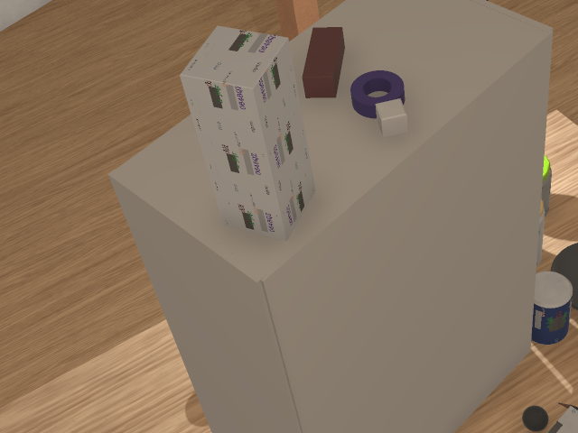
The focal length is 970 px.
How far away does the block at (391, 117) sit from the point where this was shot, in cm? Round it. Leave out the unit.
102
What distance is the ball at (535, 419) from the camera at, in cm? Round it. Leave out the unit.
147
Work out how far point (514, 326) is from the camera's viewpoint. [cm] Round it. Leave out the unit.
148
